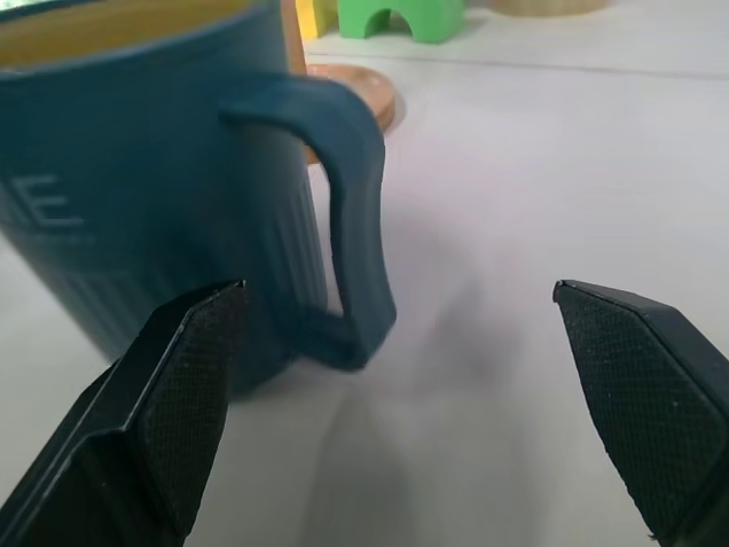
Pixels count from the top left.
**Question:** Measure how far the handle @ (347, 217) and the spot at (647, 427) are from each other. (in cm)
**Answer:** approx 6.4 centimetres

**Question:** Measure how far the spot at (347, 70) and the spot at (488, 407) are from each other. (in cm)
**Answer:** approx 25.1 centimetres

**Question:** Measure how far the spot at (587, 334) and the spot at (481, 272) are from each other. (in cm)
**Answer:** approx 8.9 centimetres

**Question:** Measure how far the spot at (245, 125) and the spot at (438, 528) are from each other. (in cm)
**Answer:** approx 10.4 centimetres

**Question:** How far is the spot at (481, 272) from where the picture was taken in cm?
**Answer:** 17.6 centimetres from the camera.

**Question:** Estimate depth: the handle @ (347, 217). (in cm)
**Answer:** Estimated at 9.4 centimetres.

